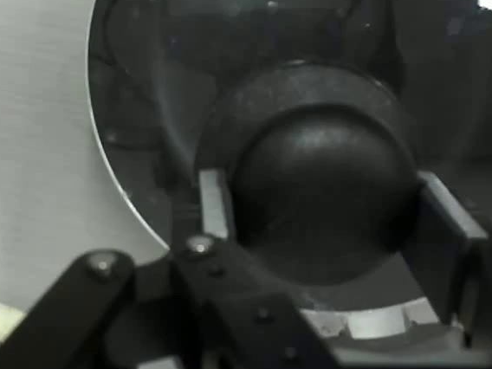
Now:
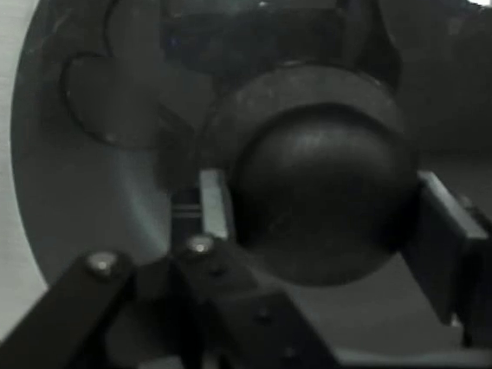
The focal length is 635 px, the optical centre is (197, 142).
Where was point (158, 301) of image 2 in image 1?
on the gripper
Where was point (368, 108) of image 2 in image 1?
moved
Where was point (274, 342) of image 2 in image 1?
on the gripper
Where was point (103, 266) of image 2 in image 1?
on the gripper
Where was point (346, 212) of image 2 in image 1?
moved
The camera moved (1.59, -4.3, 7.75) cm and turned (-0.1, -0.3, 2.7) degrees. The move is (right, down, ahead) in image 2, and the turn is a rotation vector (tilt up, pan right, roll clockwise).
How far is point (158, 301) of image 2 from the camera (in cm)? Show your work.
Match in image 1: it moves with the camera, so can't triangulate
Depth by eye ≈ 11.6 cm
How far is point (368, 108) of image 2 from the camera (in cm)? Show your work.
Match in image 1: it moved, so can't triangulate
Depth by eye ≈ 16.3 cm
